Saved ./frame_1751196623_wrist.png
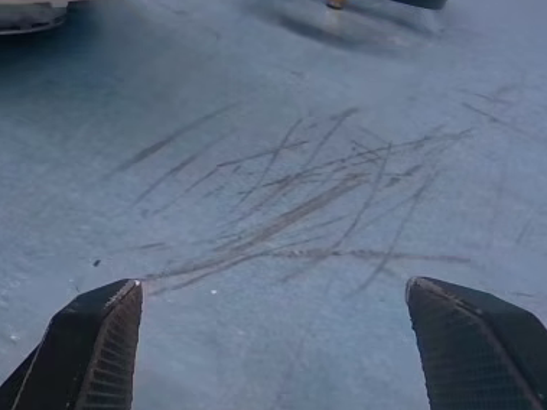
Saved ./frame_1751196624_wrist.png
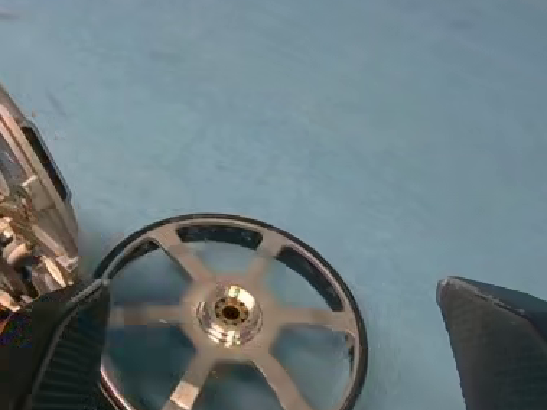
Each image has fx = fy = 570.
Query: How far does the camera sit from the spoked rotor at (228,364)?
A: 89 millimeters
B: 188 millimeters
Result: B
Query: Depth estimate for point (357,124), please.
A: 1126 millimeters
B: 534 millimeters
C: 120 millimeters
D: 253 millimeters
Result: D
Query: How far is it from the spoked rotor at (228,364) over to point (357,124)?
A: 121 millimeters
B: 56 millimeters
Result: A
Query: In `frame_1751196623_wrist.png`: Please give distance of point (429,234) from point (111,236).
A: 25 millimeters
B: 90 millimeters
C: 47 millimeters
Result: B
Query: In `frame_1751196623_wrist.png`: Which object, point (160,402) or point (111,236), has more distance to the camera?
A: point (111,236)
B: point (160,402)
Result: A
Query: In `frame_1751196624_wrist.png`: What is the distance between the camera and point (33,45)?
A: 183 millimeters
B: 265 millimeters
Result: B
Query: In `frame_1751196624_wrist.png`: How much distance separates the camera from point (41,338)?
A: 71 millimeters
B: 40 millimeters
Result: A
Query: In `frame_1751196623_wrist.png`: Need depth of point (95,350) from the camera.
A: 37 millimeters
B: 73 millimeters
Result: B
